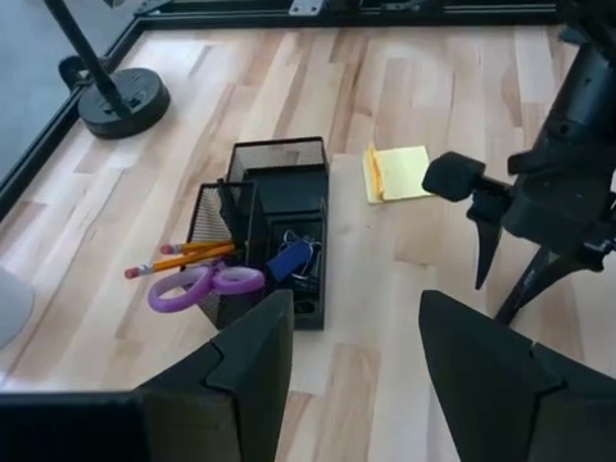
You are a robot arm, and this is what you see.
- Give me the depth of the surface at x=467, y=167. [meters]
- 0.323 meters
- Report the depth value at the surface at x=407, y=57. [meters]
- 0.614 meters
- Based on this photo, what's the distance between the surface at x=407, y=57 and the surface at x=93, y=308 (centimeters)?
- 53.3 centimeters
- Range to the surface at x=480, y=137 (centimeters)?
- 50.0 centimeters
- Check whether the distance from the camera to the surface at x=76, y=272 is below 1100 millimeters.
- Yes
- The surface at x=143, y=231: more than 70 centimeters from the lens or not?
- No
